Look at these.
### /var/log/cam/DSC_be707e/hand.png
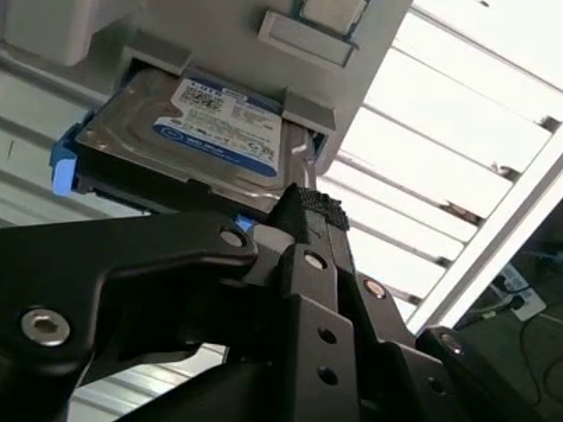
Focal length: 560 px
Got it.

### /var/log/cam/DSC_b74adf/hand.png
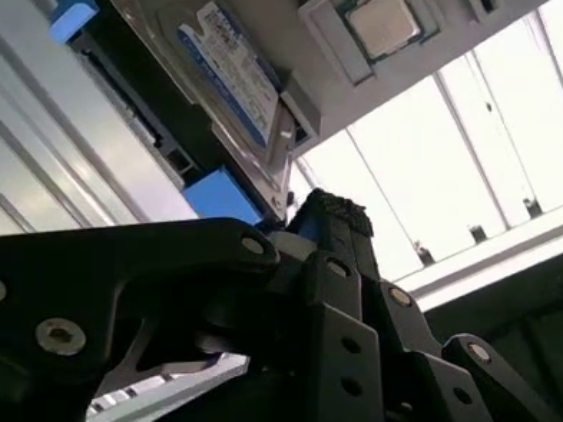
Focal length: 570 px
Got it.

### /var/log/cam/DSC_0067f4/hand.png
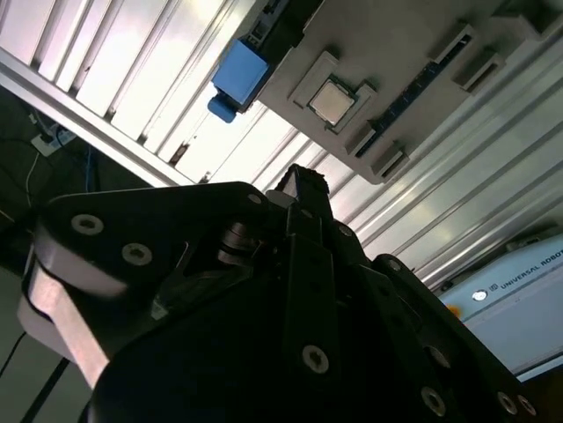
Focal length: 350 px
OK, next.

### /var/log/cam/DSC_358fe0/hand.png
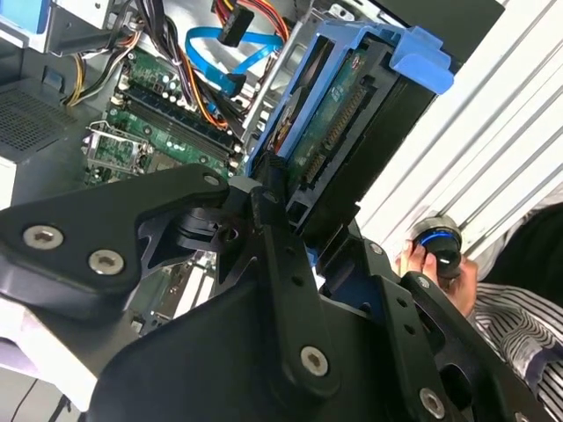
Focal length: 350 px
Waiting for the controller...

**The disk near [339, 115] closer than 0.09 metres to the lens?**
no

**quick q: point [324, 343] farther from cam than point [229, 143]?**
no

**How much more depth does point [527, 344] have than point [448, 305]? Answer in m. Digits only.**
0.564

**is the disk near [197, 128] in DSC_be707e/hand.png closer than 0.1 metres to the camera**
no

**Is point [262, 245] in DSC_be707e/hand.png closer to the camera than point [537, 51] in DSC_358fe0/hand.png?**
yes

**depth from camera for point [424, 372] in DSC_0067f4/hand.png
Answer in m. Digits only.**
0.072

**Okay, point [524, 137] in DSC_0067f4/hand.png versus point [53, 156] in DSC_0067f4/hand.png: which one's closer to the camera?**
point [524, 137] in DSC_0067f4/hand.png

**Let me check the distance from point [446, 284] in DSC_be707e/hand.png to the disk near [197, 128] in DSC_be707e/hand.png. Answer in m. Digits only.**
0.252

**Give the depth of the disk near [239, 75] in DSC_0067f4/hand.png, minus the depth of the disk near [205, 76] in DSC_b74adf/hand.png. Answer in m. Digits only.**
-0.045

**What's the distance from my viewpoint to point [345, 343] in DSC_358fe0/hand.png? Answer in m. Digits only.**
0.079

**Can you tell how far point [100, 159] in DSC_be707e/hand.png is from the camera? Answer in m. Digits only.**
0.213

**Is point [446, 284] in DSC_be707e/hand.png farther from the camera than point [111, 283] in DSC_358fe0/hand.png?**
yes

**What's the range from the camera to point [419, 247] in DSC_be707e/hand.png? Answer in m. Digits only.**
0.412

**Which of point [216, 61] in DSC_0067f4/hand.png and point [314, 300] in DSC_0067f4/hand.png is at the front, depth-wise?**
point [314, 300] in DSC_0067f4/hand.png

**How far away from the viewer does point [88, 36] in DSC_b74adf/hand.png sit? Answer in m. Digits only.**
0.196

